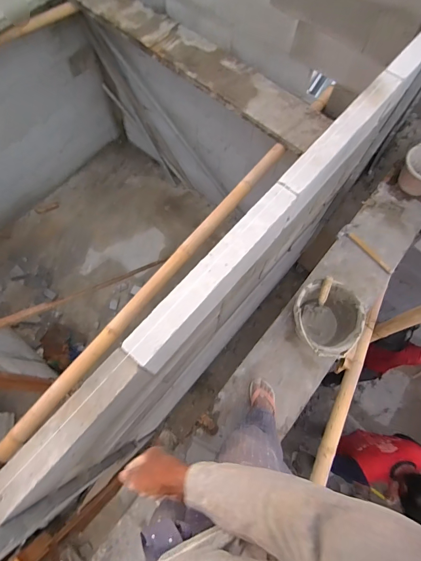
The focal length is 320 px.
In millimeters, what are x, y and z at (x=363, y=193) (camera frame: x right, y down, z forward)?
(1215, -692, 2533)

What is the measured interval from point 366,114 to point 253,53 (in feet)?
5.568

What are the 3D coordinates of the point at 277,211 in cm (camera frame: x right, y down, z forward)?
(18.2, -18.9, 86.9)

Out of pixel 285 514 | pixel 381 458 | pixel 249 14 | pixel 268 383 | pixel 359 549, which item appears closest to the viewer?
pixel 359 549

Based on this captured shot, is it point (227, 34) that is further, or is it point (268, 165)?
point (227, 34)

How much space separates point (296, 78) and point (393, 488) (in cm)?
291.5

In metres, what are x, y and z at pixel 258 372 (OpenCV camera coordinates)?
(0.208, 0.400, 1.387)

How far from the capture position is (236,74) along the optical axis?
2171mm

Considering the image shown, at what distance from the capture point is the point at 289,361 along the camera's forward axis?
4.652 ft

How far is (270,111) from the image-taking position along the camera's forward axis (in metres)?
1.937

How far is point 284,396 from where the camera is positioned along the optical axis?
1357 millimetres

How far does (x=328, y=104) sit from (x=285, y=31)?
1.750 feet

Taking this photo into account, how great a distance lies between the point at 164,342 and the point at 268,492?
410 mm

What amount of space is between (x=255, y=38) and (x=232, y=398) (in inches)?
92.93

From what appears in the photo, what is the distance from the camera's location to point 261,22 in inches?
83.59

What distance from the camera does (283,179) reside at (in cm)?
94.3

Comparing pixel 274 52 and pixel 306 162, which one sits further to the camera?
pixel 274 52

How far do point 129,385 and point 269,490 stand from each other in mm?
422

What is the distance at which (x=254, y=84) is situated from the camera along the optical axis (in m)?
2.169

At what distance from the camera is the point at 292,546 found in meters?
0.340

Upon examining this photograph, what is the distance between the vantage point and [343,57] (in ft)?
6.350

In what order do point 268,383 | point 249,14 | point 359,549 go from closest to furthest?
point 359,549 < point 268,383 < point 249,14

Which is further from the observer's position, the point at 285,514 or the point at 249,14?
the point at 249,14
